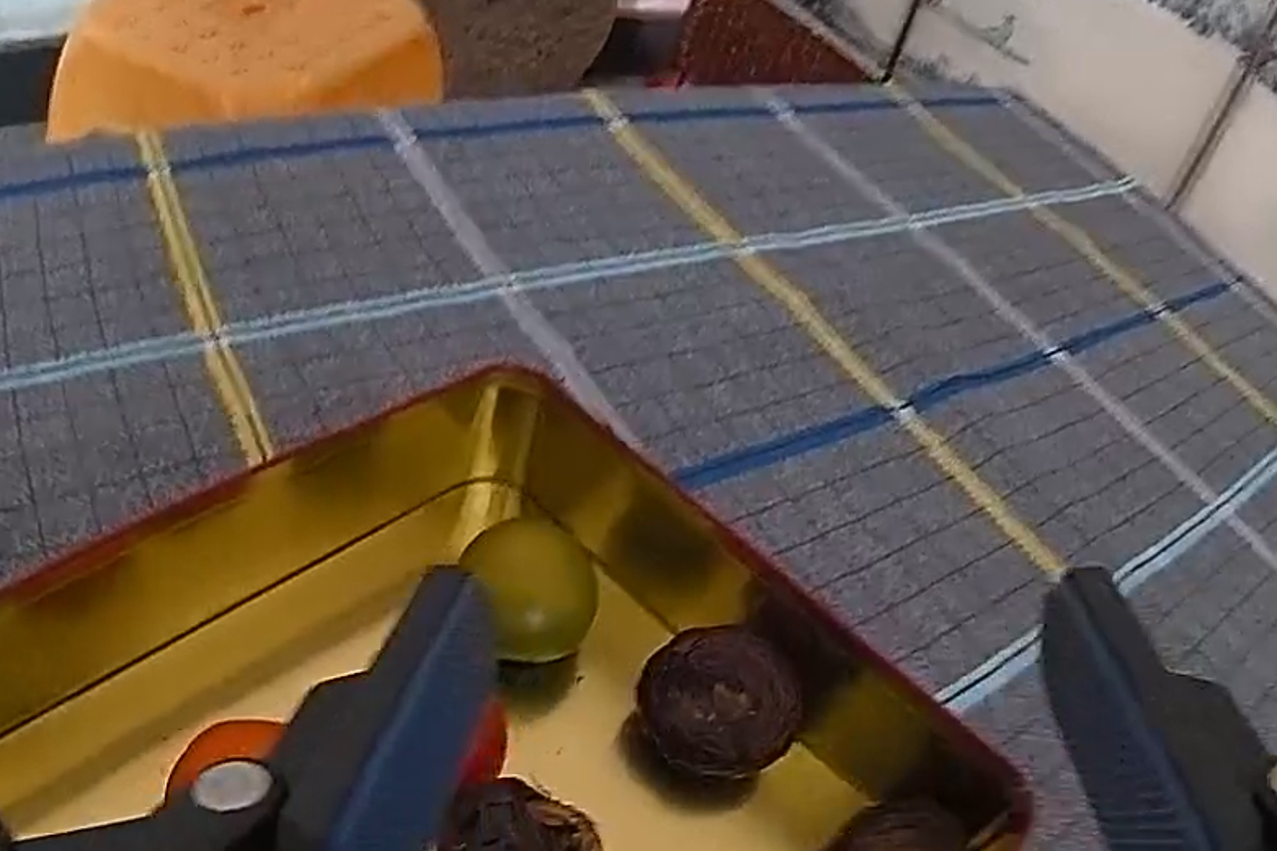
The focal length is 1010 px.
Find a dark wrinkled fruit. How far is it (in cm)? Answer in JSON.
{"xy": [722, 706], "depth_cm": 22.6}
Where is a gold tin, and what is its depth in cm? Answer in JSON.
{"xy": [51, 706], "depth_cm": 18.4}
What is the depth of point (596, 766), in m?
0.229
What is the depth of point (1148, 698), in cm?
8.6
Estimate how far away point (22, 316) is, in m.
0.267
